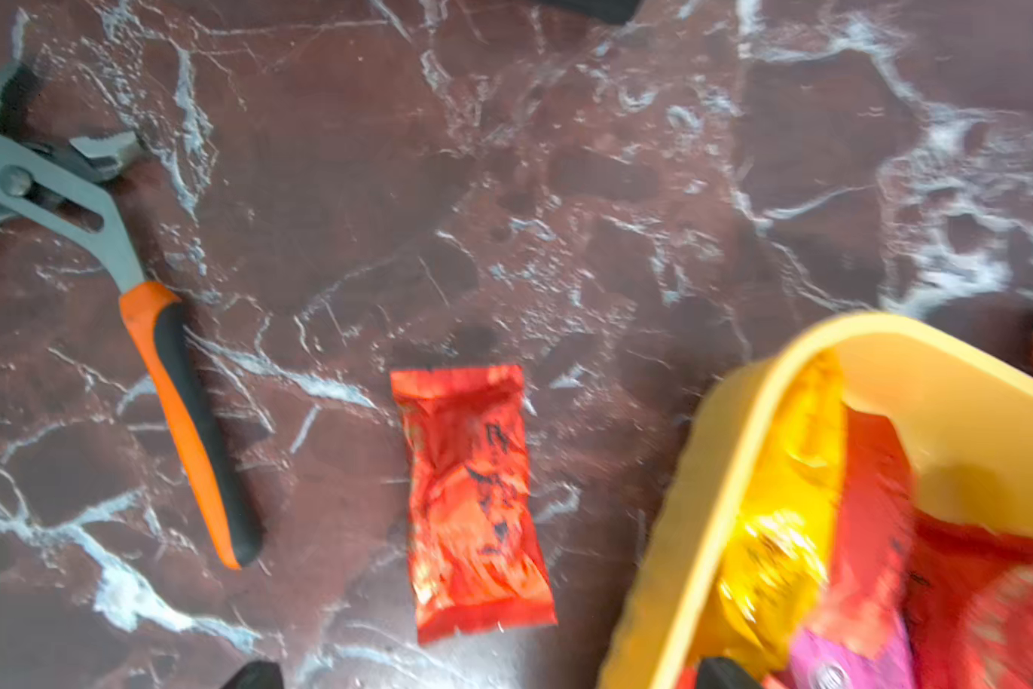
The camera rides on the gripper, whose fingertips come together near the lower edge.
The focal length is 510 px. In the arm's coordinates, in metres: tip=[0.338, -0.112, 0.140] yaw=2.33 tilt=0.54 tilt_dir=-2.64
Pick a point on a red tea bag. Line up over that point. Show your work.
Red tea bag: pixel (476, 562)
Spot straight below the gripper: (450, 553)
Offset right in the picture ≈ 0.009 m
Offset up in the picture ≈ -0.003 m
Picture right, in the arm's axes = (cos(yaw), sin(yaw)) = (cos(2.33), sin(2.33)) = (-0.688, 0.725)
Picture up, in the arm's axes = (-sin(yaw), cos(yaw)) = (-0.725, -0.688)
Move = offset right × picture right + offset up × picture up = 0.009 × (-0.688, 0.725) + (-0.003) × (-0.725, -0.688) = (-0.004, 0.009) m
Target = tip + move = (0.338, -0.112) + (-0.004, 0.009) = (0.334, -0.103) m
Length of the move = √((-0.004)² + 0.009²) = 0.010 m
Already lined up (within 0.02 m)? 0.010 < 0.02, so yes
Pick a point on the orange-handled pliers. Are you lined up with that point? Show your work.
Orange-handled pliers: pixel (29, 179)
Spot straight below the gripper: (450, 553)
Offset right in the picture ≈ -0.159 m
Offset up in the picture ≈ 0.133 m
Picture right, in the arm's axes = (cos(yaw), sin(yaw)) = (cos(2.33), sin(2.33)) = (-0.688, 0.725)
Picture up, in the arm's axes = (-sin(yaw), cos(yaw)) = (-0.725, -0.688)
Move = offset right × picture right + offset up × picture up = -0.159 × (-0.688, 0.725) + 0.133 × (-0.725, -0.688) = (0.013, -0.207) m
Target = tip + move = (0.338, -0.112) + (0.013, -0.207) = (0.351, -0.319) m
Length of the move = √(0.013² + (-0.207)²) = 0.207 m
Lined up (within 0.02 m)? 0.207 ≥ 0.02, so no
